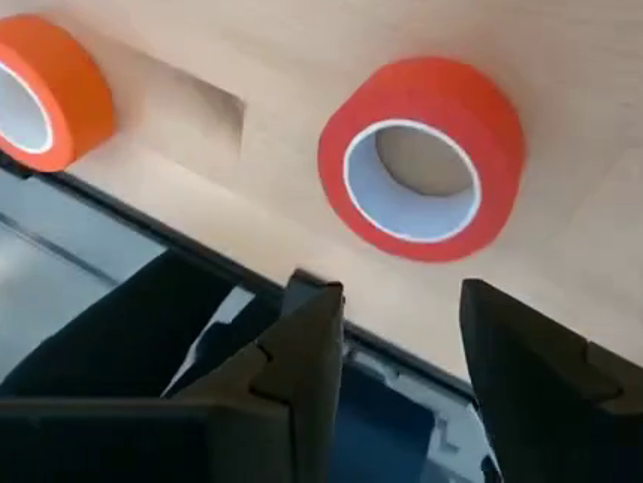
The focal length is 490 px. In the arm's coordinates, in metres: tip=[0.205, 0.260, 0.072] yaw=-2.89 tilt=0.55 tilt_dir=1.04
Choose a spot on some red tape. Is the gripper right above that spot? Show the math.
Red tape: pixel (419, 157)
Spot straight below the gripper: (473, 139)
Gap right in the picture ≈ -0.016 m
Gap up in the picture ≈ -0.011 m
Picture right, in the arm's axes = (cos(yaw), sin(yaw)) = (cos(-2.89), sin(-2.89)) = (-0.969, -0.249)
Picture up, in the arm's axes = (-sin(yaw), cos(yaw)) = (0.249, -0.969)
Move = gap right × picture right + gap up × picture up = -0.016 × (-0.969, -0.249) + (-0.011) × (0.249, -0.969) = (0.013, 0.015) m
Goal = tip + move = (0.205, 0.260) + (0.013, 0.015) = (0.218, 0.275) m
Distance to move = √(0.013² + 0.015²) = 0.01985 m
Lined up (within 0.02 m)? 0.01985 < 0.02, so yes
